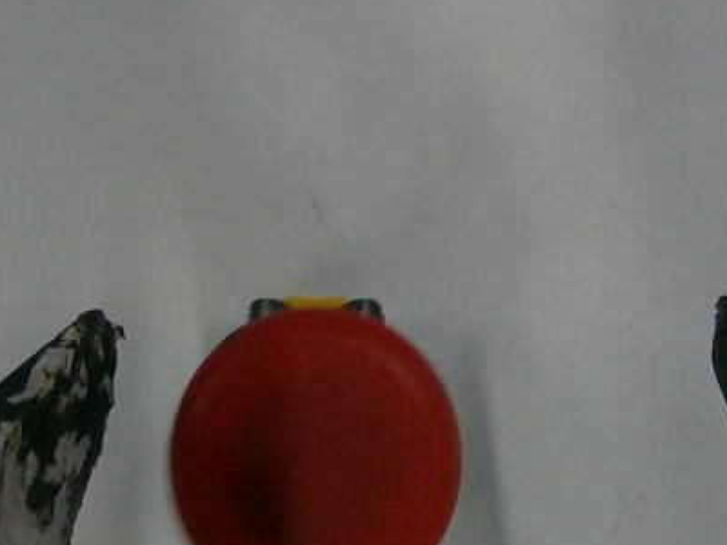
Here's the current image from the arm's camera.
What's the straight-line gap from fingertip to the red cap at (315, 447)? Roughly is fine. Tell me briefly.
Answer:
2 cm.
